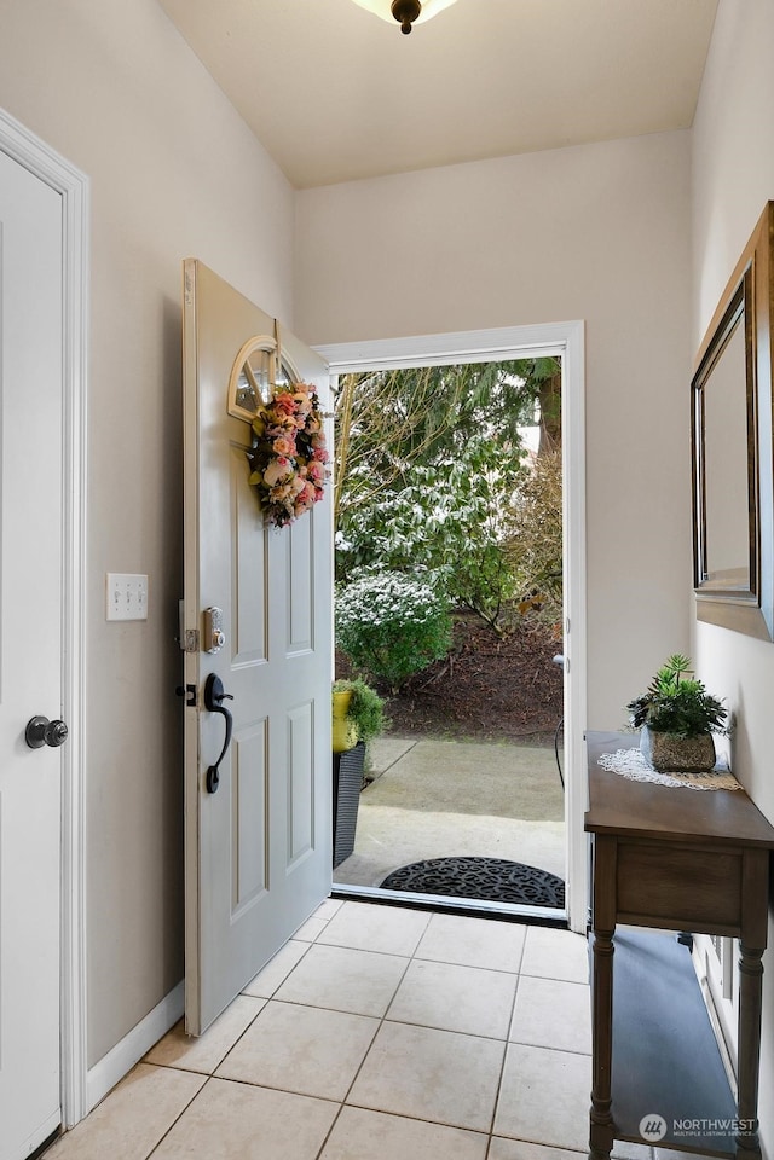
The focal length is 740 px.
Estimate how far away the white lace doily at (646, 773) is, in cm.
177.3
